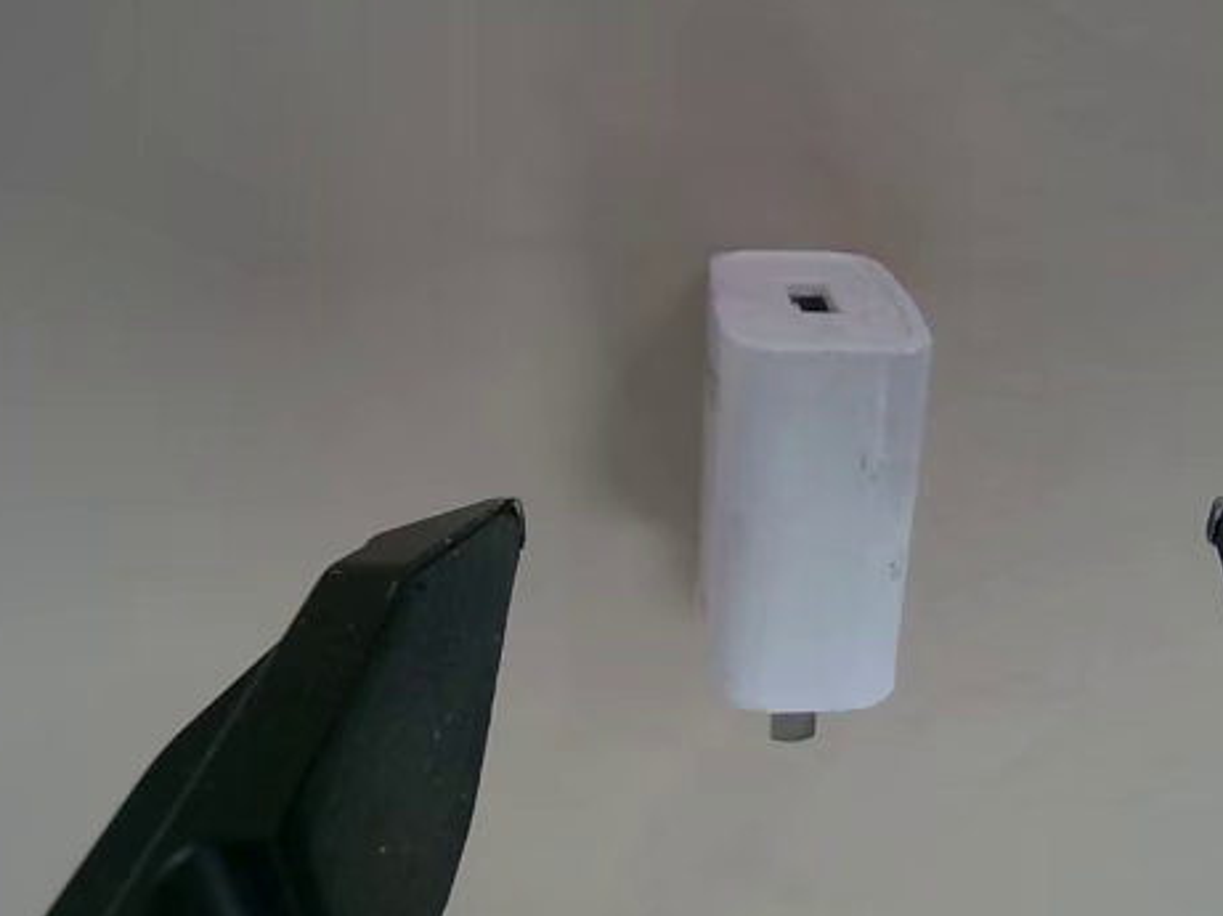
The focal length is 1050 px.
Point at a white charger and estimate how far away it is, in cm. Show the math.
Pixel: (813, 476)
Endpoints: (704, 491), (916, 497)
Apparent size = √((916 − 704)² + (497 − 491)²) = 212 px
Physical size ≈ 2.6 cm
Depth = focal length × physical size ÷ apparent size = 1050 × 2.6 ÷ 212 = 12.9 cm
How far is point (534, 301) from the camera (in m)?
0.14
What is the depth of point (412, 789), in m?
0.07
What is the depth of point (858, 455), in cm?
12.1
